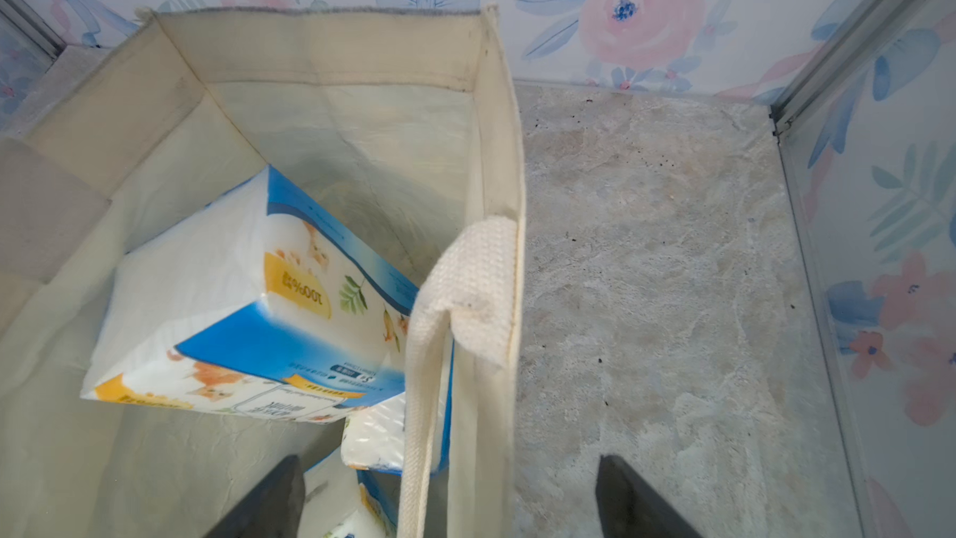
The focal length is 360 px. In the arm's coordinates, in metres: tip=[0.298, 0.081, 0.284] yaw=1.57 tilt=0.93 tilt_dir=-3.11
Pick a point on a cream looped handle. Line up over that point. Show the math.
Cream looped handle: pixel (465, 296)
Spot straight below the gripper: (472, 468)
Gap right in the picture ≈ 0.001 m
Gap up in the picture ≈ 0.041 m
Picture right, in the arm's axes = (cos(yaw), sin(yaw)) = (cos(1.57), sin(1.57)) = (0.001, 1.000)
Picture up, in the arm's axes = (-sin(yaw), cos(yaw)) = (-1.000, 0.001)
Move = gap right · picture right + gap up · picture up = 0.001 · (0.001, 1.000) + 0.041 · (-1.000, 0.001) = (-0.041, 0.001) m
Target = tip + move = (0.298, 0.081) + (-0.041, 0.001) = (0.257, 0.082) m
Length of the move = √((-0.041)² + 0.001²) = 0.041 m
Lined up before the move (within 0.02 m)? 0.041 ≥ 0.02, so no
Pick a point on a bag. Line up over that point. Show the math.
Bag: pixel (372, 101)
Spot straight below the gripper: (472, 468)
Gap right in the picture ≈ -0.042 m
Gap up in the picture ≈ 0.144 m
Picture right, in the arm's axes = (cos(yaw), sin(yaw)) = (cos(1.57), sin(1.57)) = (0.001, 1.000)
Picture up, in the arm's axes = (-sin(yaw), cos(yaw)) = (-1.000, 0.001)
Move = gap right · picture right + gap up · picture up = -0.042 · (0.001, 1.000) + 0.144 · (-1.000, 0.001) = (-0.144, -0.042) m
Target = tip + move = (0.298, 0.081) + (-0.144, -0.042) = (0.154, 0.039) m
Length of the move = √((-0.144)² + (-0.042)²) = 0.150 m
Lined up before the move (within 0.02 m)? 0.150 ≥ 0.02, so no
